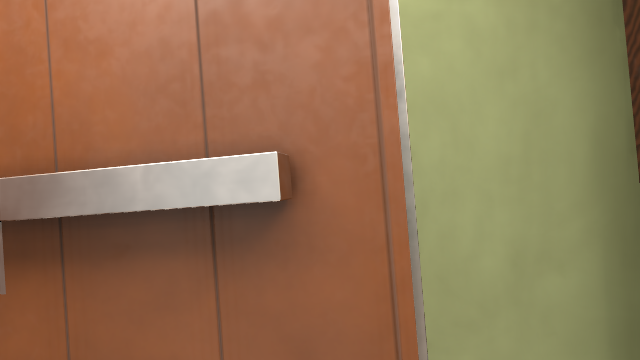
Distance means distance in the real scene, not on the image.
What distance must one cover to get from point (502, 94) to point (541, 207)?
0.412m

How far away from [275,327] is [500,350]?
110.8 cm

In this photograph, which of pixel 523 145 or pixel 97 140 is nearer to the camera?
pixel 97 140

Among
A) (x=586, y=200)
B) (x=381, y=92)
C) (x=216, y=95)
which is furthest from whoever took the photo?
(x=586, y=200)

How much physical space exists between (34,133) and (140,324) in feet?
1.123

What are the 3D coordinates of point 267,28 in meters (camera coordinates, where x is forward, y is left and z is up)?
(0.524, 0.074, 0.213)

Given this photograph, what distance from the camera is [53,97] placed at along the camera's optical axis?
0.580 m

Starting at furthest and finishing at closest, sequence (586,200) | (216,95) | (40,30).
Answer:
(586,200)
(40,30)
(216,95)

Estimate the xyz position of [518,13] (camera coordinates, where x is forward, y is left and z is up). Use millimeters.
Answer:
(1291, -689, 578)

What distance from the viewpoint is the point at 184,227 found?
1.780 feet

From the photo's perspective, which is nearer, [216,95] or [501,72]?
[216,95]

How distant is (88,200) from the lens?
19.28 inches

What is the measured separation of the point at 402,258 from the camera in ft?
1.612

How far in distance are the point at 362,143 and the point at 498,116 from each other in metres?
0.994

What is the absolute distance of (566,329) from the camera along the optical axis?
1260mm

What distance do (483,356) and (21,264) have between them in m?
1.356

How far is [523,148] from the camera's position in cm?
128.6

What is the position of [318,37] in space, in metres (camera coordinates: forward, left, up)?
(0.512, 0.002, 0.196)

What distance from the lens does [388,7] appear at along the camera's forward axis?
0.496 m

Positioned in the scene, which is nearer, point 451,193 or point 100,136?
point 100,136

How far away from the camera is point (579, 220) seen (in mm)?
1255

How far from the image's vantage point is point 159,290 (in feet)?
1.799

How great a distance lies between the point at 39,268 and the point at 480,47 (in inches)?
54.36
